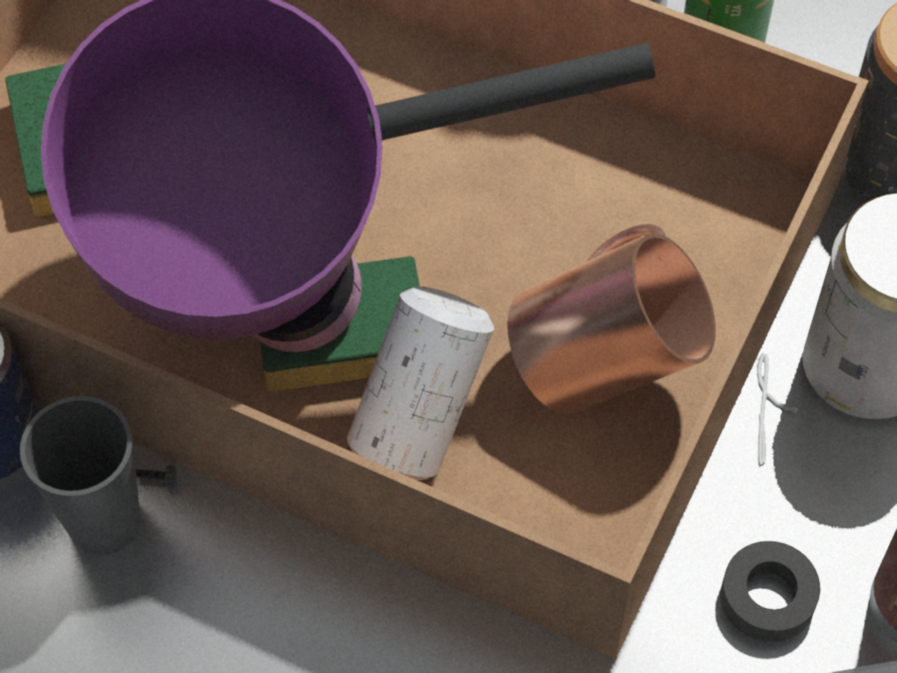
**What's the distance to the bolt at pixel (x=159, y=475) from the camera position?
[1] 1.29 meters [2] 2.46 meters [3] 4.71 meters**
1

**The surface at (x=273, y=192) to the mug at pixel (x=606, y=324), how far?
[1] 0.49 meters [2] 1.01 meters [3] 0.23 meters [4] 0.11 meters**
3

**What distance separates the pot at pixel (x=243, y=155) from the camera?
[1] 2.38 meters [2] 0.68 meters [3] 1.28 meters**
3

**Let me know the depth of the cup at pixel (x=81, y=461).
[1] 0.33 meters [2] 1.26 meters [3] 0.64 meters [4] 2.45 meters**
2

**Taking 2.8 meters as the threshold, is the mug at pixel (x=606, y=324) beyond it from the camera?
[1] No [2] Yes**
1

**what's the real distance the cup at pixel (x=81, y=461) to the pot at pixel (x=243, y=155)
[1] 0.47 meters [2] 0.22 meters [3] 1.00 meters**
2

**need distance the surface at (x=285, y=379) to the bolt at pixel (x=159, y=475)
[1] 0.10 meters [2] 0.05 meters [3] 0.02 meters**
1

